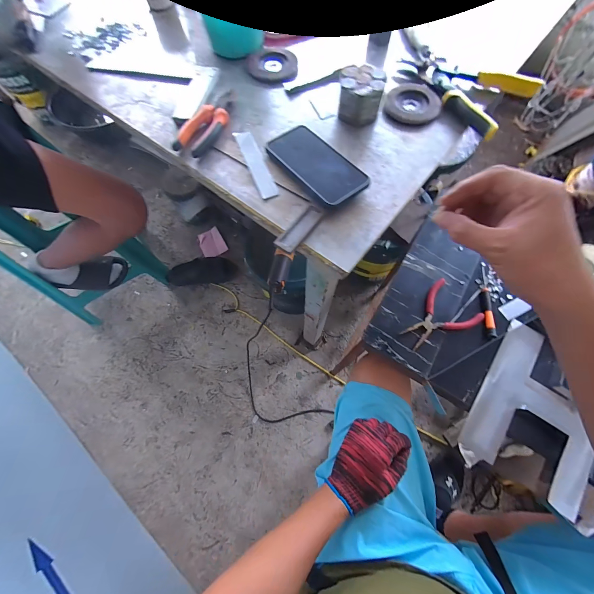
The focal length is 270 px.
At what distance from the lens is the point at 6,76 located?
136.9 cm

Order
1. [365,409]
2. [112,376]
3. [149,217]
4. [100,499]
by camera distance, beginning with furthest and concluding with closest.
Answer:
[149,217] > [112,376] > [100,499] > [365,409]

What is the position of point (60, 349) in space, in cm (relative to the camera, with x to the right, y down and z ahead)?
(-93.7, 20.9, 107.6)

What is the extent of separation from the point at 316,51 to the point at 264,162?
0.361 m

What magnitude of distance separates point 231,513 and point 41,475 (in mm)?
560

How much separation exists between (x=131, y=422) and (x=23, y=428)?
294 millimetres

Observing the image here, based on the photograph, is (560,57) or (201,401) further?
(560,57)

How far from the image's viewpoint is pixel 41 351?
1.063 m

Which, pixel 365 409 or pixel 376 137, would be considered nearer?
pixel 376 137

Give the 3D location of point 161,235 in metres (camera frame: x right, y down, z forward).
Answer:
(-0.643, -0.292, 1.287)

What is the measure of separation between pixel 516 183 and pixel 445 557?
21.09 inches

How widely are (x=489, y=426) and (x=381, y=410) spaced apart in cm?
16.9

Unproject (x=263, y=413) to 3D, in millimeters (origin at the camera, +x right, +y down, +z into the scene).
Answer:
(-123, 425, 986)

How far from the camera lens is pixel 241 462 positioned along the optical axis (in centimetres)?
93.5

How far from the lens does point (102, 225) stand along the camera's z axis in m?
0.653

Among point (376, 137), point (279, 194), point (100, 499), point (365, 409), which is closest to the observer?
point (279, 194)

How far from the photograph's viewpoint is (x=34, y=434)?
85.6 cm

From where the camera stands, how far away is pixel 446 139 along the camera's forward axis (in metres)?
0.446

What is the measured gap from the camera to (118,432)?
3.164 ft

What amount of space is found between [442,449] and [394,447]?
0.680 meters

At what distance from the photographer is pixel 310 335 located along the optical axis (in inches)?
34.57

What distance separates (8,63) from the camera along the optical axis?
134.3 centimetres

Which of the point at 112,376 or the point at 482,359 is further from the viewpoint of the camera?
the point at 112,376
